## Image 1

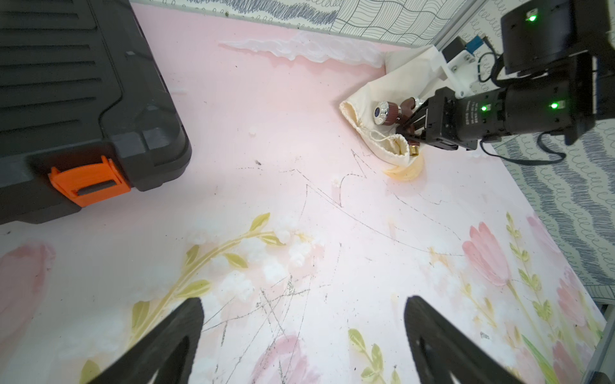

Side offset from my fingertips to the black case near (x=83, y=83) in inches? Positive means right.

-6.7

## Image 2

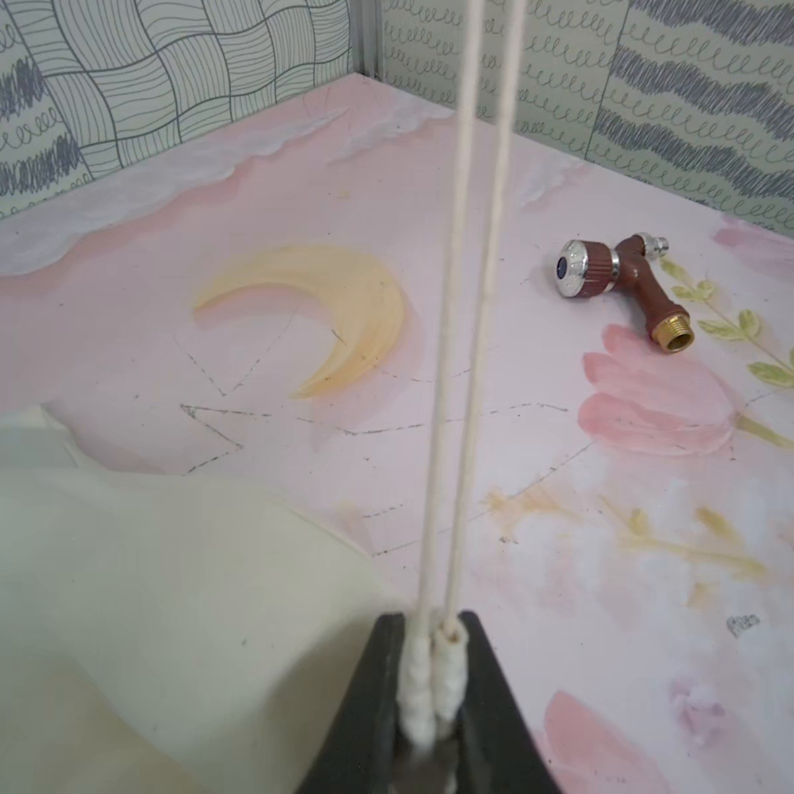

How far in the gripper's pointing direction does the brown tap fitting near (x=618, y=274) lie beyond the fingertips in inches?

10.6

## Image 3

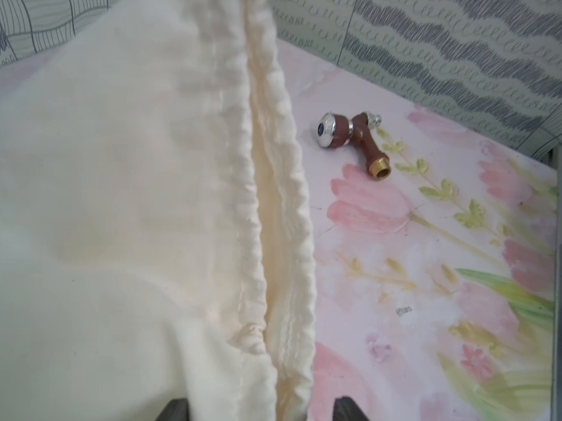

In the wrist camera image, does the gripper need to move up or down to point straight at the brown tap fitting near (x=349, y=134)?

up

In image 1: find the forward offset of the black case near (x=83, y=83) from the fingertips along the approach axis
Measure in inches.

4.7

